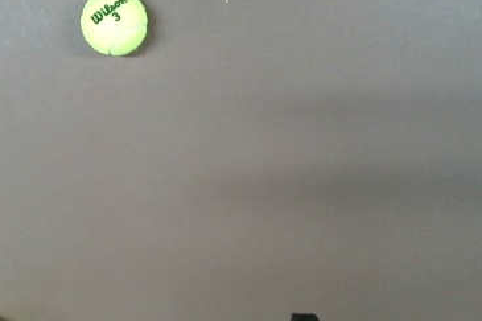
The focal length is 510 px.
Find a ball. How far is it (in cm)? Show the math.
Position in the image: (112, 23)
Endpoints: (81, 21), (147, 21)
Span in pixels = 147 - 81 = 66 px
Physical span ≈ 6.7 cm
Distance = focal length · physical span / span in pixels = 510 · 6.7 / 66 = 51.8 cm
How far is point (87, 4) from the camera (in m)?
0.52
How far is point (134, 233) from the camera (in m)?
0.62
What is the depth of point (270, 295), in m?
0.63
